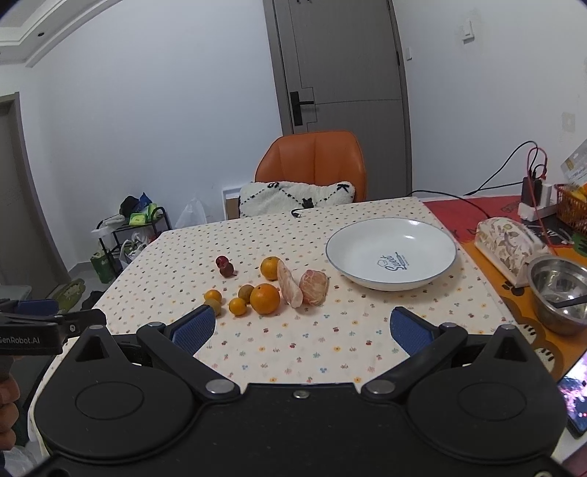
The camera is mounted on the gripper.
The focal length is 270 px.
<question>Find the true width of the big orange at column 266, row 298.</question>
<answer>Roughly 1.7 inches.</answer>
<question>Can you estimate how far the white plate at column 388, row 254 is from the big orange at column 266, row 298?</question>
<answer>approx 9.0 inches</answer>
